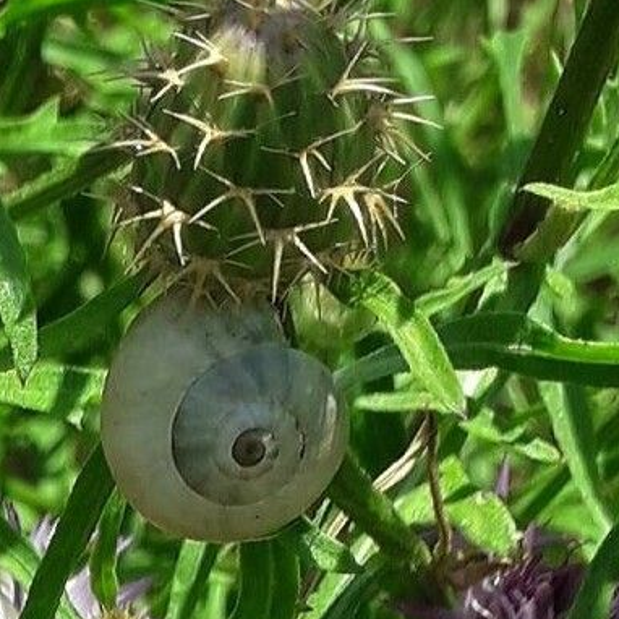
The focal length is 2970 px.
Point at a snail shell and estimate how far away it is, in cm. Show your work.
Pixel: (217, 422)
Edge pixels: (130, 328), (305, 509)
Size in the image = √((305 − 130)² + (509 − 328)²) = 252 px
Actual size ≈ 1.5 cm
Distance from the camera = focal length × actual size / size in the image = 2970 × 1.5 / 252 = 17.7 cm
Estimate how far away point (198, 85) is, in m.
0.170
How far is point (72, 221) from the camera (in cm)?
27.9
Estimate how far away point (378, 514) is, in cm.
19.5
